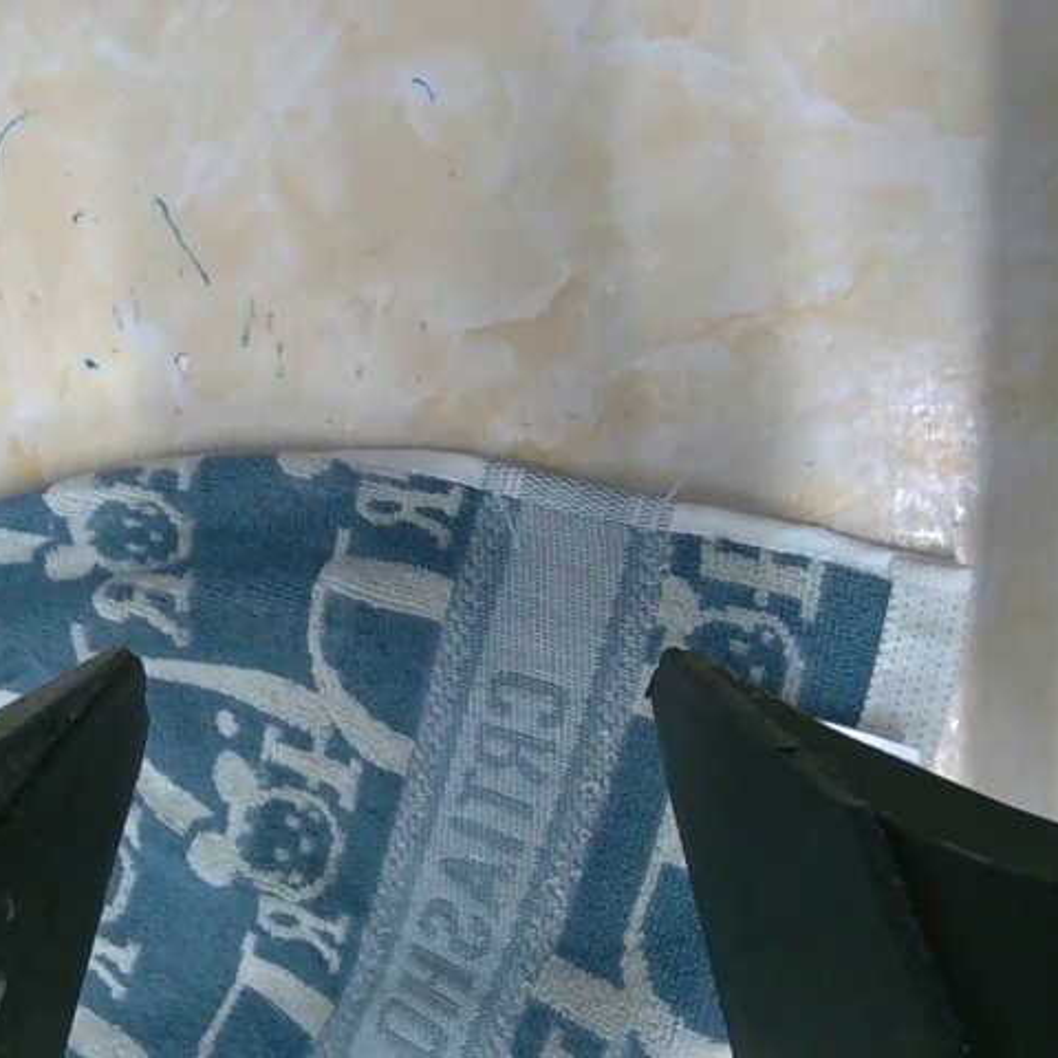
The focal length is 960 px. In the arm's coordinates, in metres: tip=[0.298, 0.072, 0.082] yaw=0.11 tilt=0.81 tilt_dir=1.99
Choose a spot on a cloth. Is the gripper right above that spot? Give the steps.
Cloth: at (400, 882)
Spot straight below the gripper: (497, 600)
Error right in the image ≈ -0.022 m
Error up in the image ≈ -0.068 m
Image right, in the arm's axes = (cos(yaw), sin(yaw)) = (cos(0.11), sin(0.11)) = (0.994, 0.110)
Image up, in the arm's axes = (-sin(yaw), cos(yaw)) = (-0.110, 0.994)
Move = error right × image right + error up × image up = -0.022 × (0.994, 0.110) + (-0.068) × (-0.110, 0.994) = (-0.014, -0.070) m
Target = tip + move = (0.298, 0.072) + (-0.014, -0.070) = (0.284, 0.002) m
Distance to move = √((-0.014)² + (-0.070)²) = 0.071 m
Lined up (within 0.02 m)? 0.071 ≥ 0.02, so no
